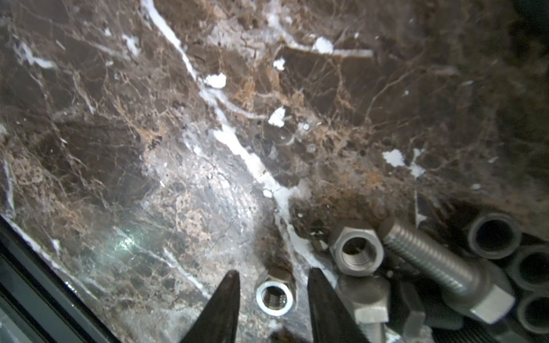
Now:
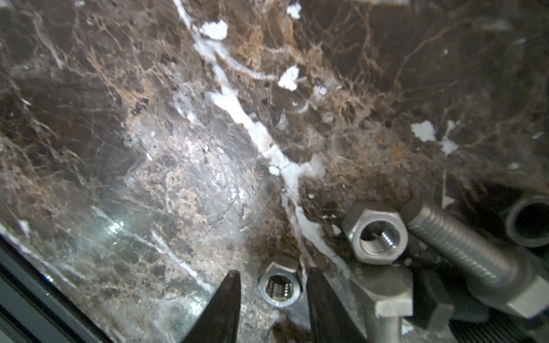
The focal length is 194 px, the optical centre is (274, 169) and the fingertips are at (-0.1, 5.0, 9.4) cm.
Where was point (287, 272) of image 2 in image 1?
[282, 283]
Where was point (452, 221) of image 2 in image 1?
[420, 236]
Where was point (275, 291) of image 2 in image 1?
[271, 301]
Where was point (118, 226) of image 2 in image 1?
[135, 244]
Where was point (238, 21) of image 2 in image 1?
[234, 73]
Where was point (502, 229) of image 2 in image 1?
[466, 243]
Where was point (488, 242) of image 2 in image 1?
[454, 255]
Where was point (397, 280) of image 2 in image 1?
[375, 290]
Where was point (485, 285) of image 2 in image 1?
[454, 294]
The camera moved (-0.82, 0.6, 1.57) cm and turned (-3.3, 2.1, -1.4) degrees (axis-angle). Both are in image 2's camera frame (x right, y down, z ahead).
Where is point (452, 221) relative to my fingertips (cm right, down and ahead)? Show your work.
Match in image 1: (420, 236)
Lens distortion: small
Corrected for the turn = (420, 236) rotated by (3.3, -2.1, 1.4) degrees = (405, 225)
Parallax in x = 405 - 452 = -47 px
Pixels from centre = 405 - 274 = 131 px
Depth = (focal length × move right - pixels from centre × move ahead) / parallax = (194 × (-0.82) - 131 × 1.57) / (-47) = (-159.08 - 205.67) / (-47) = -364.75 / (-47) = 7.8 cm
Right of the camera = (x - centre x) × depth / focal length = (452 - 274) × 7.8 / 194 = 7.2 cm
Down from the camera = (y - centre y) × depth / focal length = (221 - 169) × 7.8 / 194 = 2.1 cm
From the fingertips = (right, down, depth) - fingertips = (7.2, 2.1, 7.8) - (-0.1, 5.0, 9.4) = (7.3, -2.9, -1.6) cm
Between the fingers? no
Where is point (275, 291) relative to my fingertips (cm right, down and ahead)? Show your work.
Match in image 1: (271, 301)
Lens distortion: small
Corrected for the turn = (271, 301) rotated by (3.3, -2.1, 1.4) degrees = (261, 285)
Parallax in x = 261 - 275 = -14 px
Pixels from centre = 261 - 274 = -13 px
Depth = (focal length × move right - pixels from centre × move ahead) / parallax = (194 × (-0.82) - (-13) × 1.57) / (-14) = (-159.08 - (-20.41)) / (-14) = -138.67 / (-14) = 9.9 cm
Right of the camera ≈ 0.0 cm
Down from the camera ≈ 5.8 cm
From the fingertips = (right, down, depth) - fingertips = (0.0, 5.8, 9.9) - (-0.1, 5.0, 9.4) = (0.1, 0.8, 0.5) cm
Between the fingers? yes
